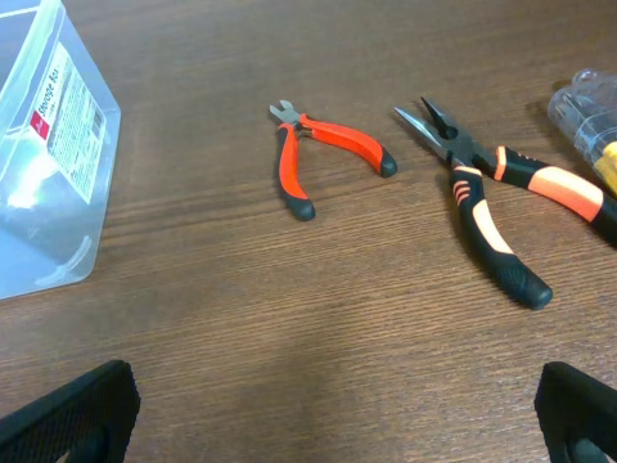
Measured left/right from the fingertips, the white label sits 161 millimetres to the left.
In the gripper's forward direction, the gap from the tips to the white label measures 181 millimetres.
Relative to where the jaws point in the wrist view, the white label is 26 millimetres up.
